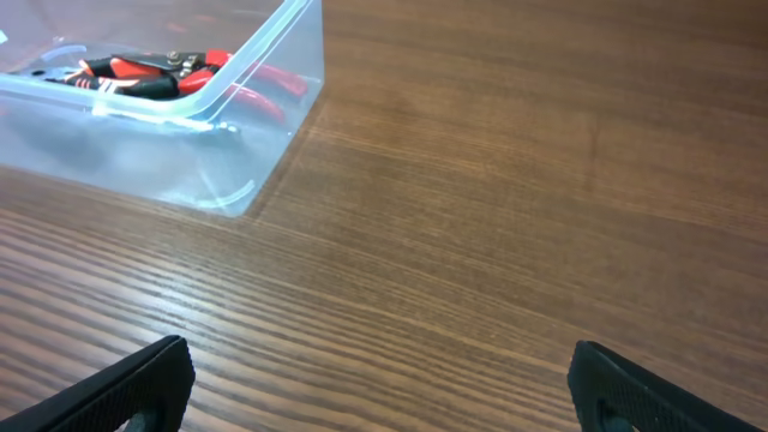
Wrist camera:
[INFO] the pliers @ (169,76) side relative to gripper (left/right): Left.
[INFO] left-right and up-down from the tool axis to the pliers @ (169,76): Left 17.9 cm, up 4.2 cm.
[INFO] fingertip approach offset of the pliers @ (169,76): 27.0 cm.
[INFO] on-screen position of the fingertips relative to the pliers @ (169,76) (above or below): Below.
